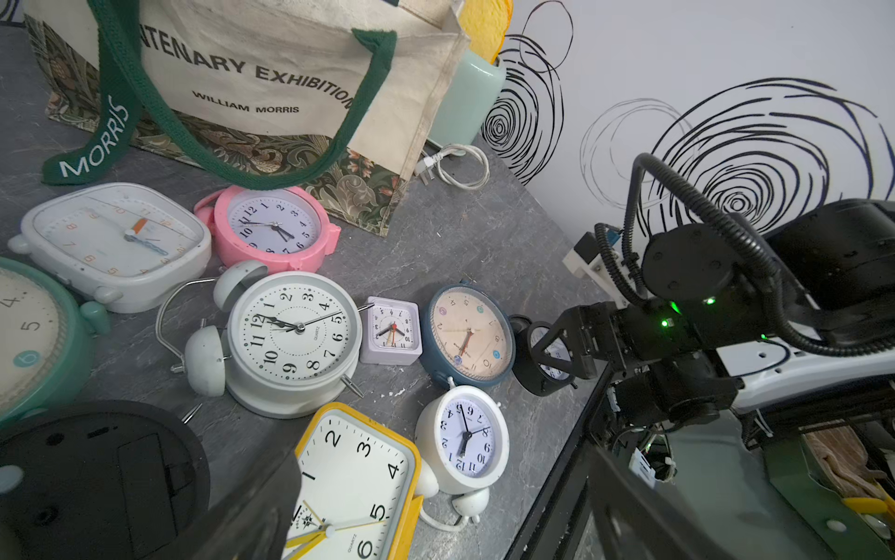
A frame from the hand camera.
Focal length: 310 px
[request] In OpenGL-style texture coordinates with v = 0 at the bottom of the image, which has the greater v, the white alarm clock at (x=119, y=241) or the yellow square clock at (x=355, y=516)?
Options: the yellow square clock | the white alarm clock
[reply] the white alarm clock
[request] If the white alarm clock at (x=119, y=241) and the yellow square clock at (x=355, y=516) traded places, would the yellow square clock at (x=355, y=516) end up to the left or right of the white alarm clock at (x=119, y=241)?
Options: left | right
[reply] left
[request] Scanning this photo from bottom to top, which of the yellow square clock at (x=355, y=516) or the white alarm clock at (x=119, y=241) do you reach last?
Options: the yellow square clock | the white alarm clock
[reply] the white alarm clock
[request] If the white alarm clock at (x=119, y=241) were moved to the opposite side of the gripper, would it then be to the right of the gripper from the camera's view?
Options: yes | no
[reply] yes
